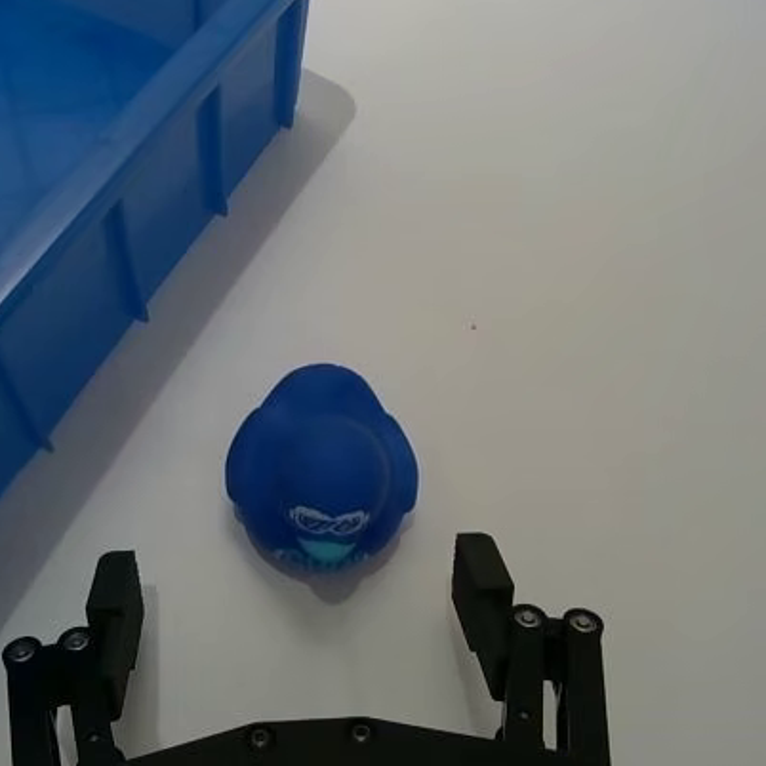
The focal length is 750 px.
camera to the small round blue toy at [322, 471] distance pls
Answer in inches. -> 6.4
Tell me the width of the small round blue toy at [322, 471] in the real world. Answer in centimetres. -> 4.6
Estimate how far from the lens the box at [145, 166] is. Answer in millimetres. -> 175
